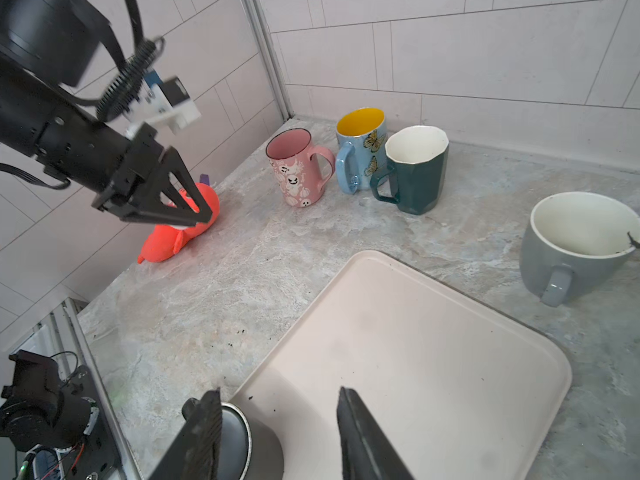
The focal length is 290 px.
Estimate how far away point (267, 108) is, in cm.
84.8
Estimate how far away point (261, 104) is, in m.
0.83
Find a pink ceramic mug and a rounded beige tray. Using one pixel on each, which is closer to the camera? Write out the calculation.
Pink ceramic mug: at (294, 177), depth ~ 53.6 cm
Rounded beige tray: at (459, 379), depth ~ 32.7 cm
Comparison: 32.7 < 53.6
Closer to the camera: rounded beige tray
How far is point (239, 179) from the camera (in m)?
0.73
